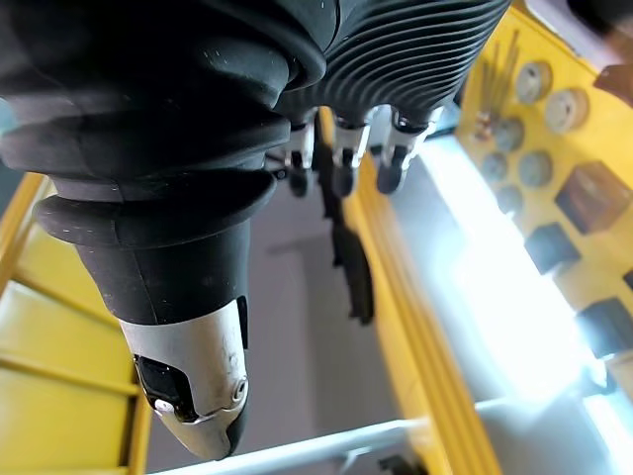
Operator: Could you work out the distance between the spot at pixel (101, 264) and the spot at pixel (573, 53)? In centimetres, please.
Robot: 85.9 cm.
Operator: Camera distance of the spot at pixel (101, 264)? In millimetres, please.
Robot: 57 mm.
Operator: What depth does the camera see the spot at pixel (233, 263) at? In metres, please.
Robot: 0.064 m.
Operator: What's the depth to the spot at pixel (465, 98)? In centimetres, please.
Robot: 96.7 cm.
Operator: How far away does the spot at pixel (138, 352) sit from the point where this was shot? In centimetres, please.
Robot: 6.8 cm.
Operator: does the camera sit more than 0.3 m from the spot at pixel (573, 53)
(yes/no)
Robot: Yes.
